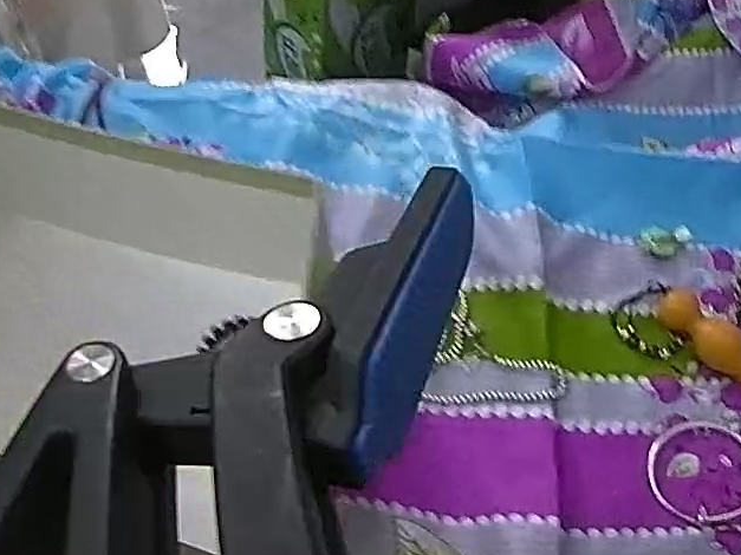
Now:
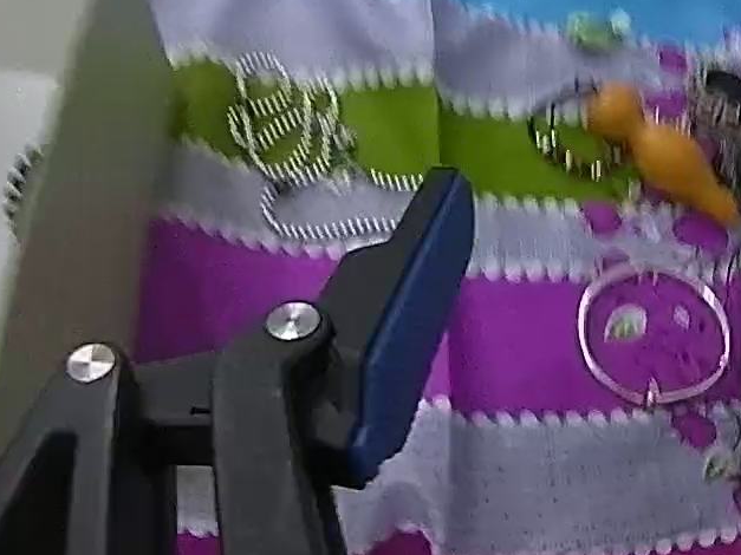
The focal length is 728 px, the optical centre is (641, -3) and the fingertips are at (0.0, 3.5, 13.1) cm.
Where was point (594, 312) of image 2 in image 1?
[660, 457]
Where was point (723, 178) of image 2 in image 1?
out of view
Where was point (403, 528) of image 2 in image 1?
out of view
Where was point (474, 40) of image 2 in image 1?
[569, 253]
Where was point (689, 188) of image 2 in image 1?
[734, 365]
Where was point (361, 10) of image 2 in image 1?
[483, 231]
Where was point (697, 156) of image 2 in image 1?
out of view
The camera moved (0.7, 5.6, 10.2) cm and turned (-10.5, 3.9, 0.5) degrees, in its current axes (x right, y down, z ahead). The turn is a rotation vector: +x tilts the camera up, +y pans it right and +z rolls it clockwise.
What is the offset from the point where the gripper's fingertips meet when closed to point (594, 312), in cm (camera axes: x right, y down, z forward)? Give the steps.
Same point in image 1: (660, 457)
Lens distortion: too large to triangulate
Depth by eye ≈ 27.5 cm
Right of the camera ≈ -1.9 cm
Down from the camera ≈ 12.8 cm
From the fingertips = (right, down, depth) - fingertips = (-1.9, 12.8, 27.5) - (0.0, 3.5, 13.1) = (-1.9, 9.3, 14.4) cm
Would closing now pinch that exact spot? no
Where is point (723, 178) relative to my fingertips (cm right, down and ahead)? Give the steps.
Same point in image 1: out of view, so can't triangulate
Depth by eye ≈ 33.5 cm
Right of the camera ≈ 3.9 cm
Down from the camera ≈ 8.6 cm
From the fingertips = (right, down, depth) - fingertips = (3.9, 8.6, 33.5) - (0.0, 3.5, 13.1) = (3.9, 5.1, 20.4) cm
Would closing now pinch that exact spot? no
